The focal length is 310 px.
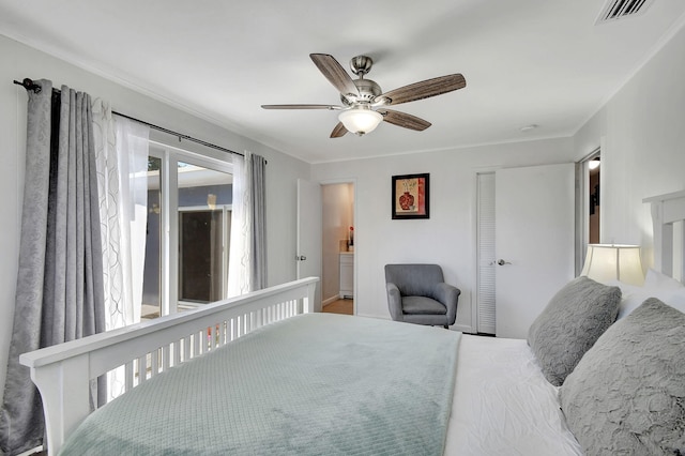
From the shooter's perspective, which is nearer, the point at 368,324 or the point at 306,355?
the point at 306,355

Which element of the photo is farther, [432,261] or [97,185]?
[432,261]

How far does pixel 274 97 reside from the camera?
2414mm

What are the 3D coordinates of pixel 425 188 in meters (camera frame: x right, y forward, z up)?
(1.07, 3.98, 0.50)

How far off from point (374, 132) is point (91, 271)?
2.65 m

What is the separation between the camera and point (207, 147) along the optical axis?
2.89 m

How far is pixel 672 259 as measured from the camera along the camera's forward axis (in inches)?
57.6

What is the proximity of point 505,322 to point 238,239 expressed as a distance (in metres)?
3.08

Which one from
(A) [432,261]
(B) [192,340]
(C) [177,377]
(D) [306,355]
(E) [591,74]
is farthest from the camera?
(A) [432,261]

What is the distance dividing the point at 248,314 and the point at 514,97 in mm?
2538

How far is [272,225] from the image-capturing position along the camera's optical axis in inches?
148

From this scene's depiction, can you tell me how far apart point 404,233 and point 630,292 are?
2840 mm

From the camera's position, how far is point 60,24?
5.19 ft

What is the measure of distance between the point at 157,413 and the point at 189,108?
8.04 feet

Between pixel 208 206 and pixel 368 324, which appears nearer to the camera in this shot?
pixel 368 324

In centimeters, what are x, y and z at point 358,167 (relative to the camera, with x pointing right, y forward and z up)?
(22, 439, 86)

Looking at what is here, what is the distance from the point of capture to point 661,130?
5.69ft

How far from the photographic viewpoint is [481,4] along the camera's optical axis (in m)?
1.43

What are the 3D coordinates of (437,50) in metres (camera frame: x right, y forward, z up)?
(0.55, 1.79, 1.02)

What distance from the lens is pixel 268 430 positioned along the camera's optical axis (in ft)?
2.75

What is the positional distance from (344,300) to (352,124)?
447 cm

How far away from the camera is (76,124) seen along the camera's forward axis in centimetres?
183

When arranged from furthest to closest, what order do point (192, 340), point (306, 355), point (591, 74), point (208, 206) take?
point (208, 206) > point (591, 74) > point (192, 340) > point (306, 355)
